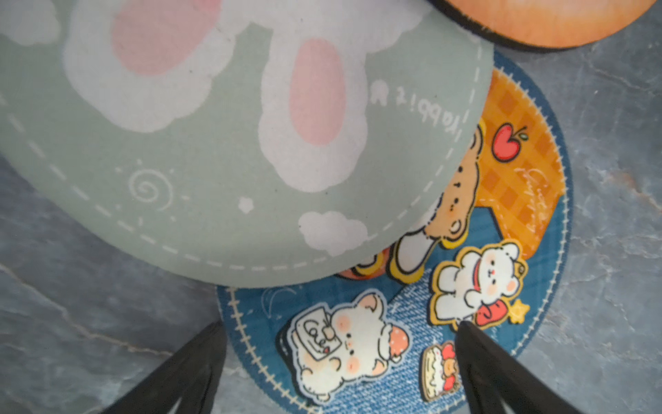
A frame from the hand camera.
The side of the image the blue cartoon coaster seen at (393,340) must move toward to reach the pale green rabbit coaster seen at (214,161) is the left.
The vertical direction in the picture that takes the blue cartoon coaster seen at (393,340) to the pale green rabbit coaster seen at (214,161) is up.
